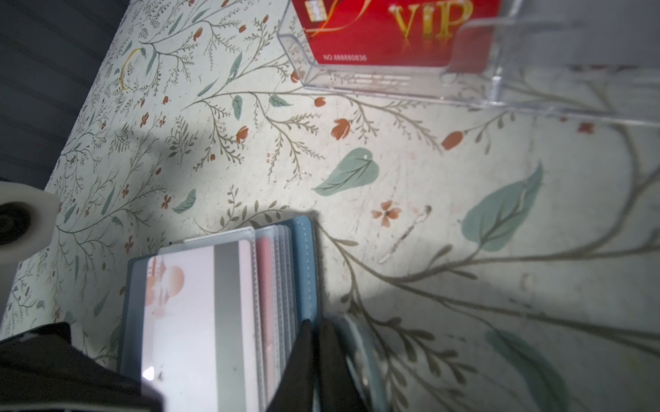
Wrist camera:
How much farther than the white card at [193, 303] is pixel [85, 46] from the camera in centimetres? No need to be exact. Number only.
34

I want the one farther from the camera, pixel [488, 53] or pixel [154, 265].
pixel [154, 265]

I need to know: is pixel [221, 204] over 20 centimetres from the camera?
No

depth of pixel [411, 383]
(in centimetres) No need to be exact. Number only.
8

